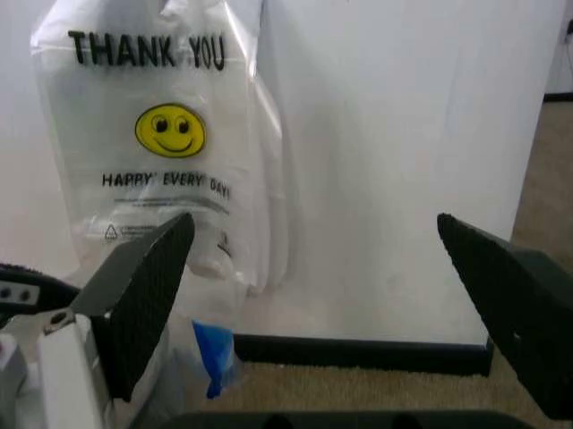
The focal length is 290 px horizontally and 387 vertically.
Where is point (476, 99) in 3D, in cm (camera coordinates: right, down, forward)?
(26.5, -12.1, 39.7)

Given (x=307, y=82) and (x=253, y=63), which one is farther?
(x=307, y=82)

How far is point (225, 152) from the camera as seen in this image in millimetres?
391

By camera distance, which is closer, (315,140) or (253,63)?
(253,63)

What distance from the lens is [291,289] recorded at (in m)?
0.535

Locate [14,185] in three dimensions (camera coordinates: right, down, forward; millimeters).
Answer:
(-504, -44, 537)

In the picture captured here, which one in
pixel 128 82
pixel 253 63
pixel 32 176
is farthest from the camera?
pixel 32 176

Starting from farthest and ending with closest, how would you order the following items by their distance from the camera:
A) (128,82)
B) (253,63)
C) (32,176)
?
(32,176), (128,82), (253,63)

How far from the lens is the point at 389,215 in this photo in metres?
0.468

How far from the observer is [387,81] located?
1.324 ft

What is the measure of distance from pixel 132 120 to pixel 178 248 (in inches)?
14.82

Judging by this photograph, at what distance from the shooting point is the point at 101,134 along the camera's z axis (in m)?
0.409

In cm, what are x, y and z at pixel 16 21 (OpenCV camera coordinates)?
(-40.7, -22.3, 43.8)

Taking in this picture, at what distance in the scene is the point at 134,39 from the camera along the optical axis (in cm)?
39.1

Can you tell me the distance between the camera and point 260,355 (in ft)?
1.938

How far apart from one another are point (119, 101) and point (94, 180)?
3.85 inches

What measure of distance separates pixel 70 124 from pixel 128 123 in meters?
0.071

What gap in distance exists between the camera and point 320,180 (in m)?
0.462

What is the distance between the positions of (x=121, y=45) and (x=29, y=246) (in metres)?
0.419

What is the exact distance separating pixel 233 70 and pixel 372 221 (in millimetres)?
279

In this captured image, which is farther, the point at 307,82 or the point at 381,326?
the point at 381,326

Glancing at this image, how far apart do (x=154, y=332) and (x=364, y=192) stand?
41.1 centimetres

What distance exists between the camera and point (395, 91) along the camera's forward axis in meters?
0.406
